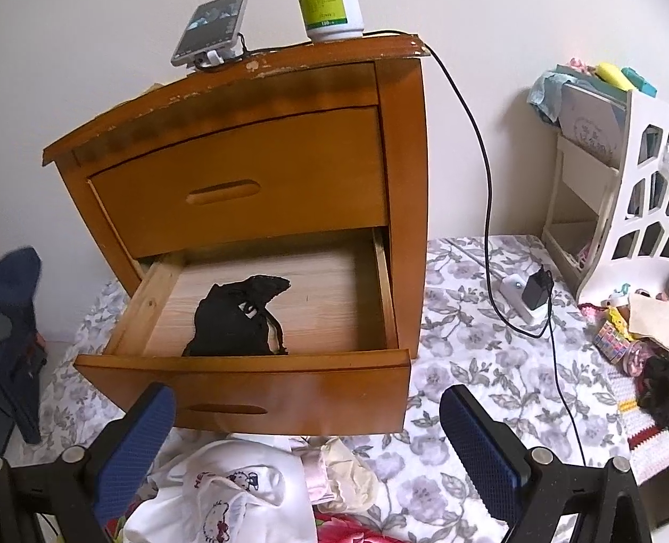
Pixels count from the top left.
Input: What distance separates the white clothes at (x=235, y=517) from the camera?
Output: 9.1 in
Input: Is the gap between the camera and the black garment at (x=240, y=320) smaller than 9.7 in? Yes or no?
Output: No
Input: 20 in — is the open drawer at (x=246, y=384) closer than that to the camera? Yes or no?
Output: Yes
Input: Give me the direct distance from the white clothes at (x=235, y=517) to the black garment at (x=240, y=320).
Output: 9.8 in
